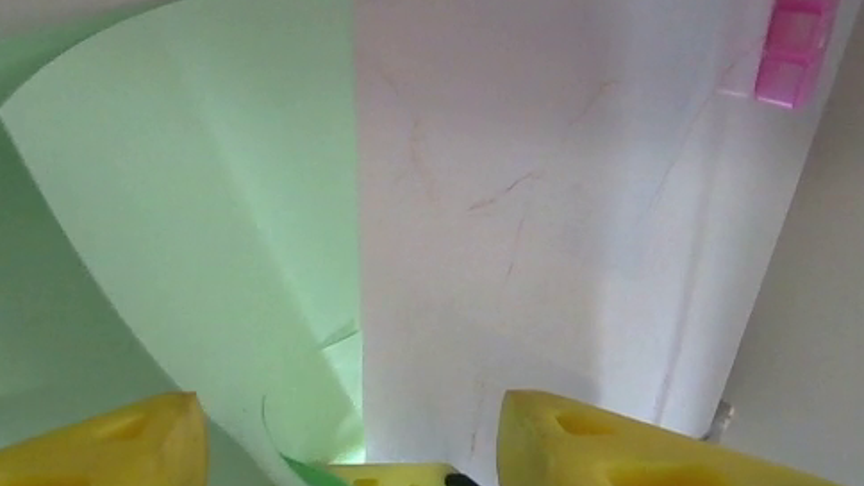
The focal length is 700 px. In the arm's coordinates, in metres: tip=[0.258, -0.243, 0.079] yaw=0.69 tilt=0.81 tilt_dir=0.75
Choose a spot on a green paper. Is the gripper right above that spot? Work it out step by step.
Green paper: pixel (186, 140)
Spot straight below the gripper: (111, 260)
Offset right in the picture ~ 0.020 m
Offset up in the picture ~ 0.020 m
Picture right, in the arm's axes = (cos(yaw), sin(yaw)) = (cos(0.69), sin(0.69)) = (0.771, 0.637)
Picture up, in the arm's axes = (-sin(yaw), cos(yaw)) = (-0.637, 0.771)
Move = offset right * picture right + offset up * picture up = 0.020 * (0.771, 0.637) + 0.020 * (-0.637, 0.771) = (0.003, 0.028) m
Goal = tip + move = (0.258, -0.243) + (0.003, 0.028) = (0.261, -0.215) m
Distance to move = sqrt(0.003**2 + 0.028**2) = 0.028 m
Lined up (within 0.02 m)? 0.028 >= 0.02, so no
